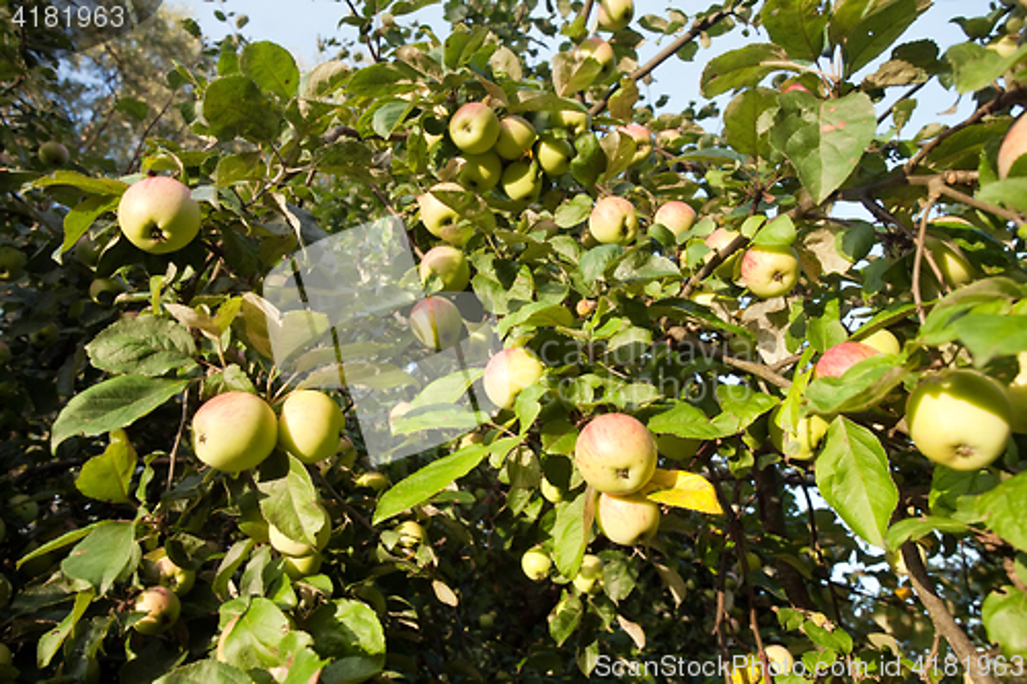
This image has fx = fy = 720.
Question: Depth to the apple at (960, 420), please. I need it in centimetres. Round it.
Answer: 41 cm.

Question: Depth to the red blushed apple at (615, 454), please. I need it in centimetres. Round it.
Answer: 53 cm.

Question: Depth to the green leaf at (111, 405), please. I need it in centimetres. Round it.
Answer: 55 cm.

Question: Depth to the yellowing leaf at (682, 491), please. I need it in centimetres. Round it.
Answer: 57 cm.

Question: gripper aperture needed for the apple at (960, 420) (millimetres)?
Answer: 61 mm wide.

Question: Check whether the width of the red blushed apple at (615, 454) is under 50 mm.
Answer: No

